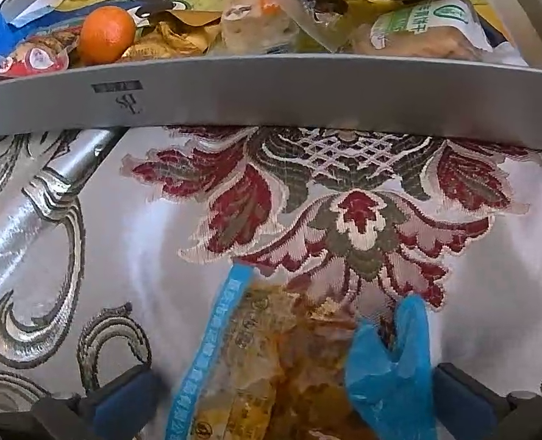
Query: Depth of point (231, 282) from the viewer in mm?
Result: 150
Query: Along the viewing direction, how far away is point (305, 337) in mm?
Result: 136
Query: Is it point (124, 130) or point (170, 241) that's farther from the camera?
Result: point (124, 130)
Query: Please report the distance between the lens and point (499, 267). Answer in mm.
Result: 133
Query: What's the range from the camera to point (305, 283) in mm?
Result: 145
